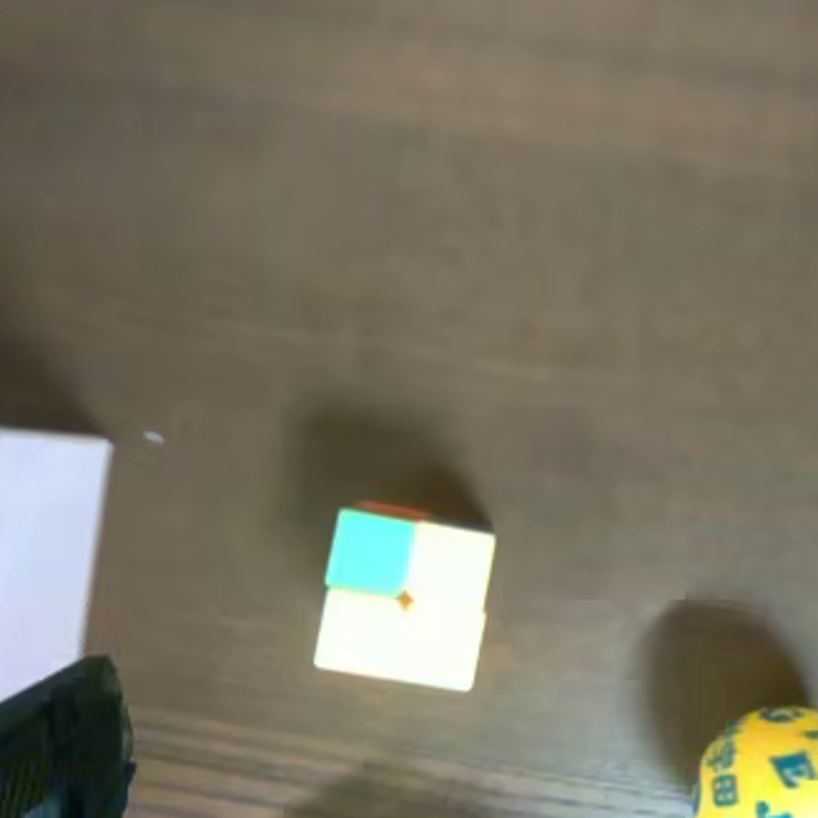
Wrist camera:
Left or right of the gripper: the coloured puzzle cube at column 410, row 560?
left
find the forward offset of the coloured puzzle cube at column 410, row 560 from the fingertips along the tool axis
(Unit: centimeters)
approx. 14.0 cm
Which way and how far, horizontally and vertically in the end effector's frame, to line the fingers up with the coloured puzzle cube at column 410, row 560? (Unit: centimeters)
left by 3.4 cm, then down by 7.9 cm
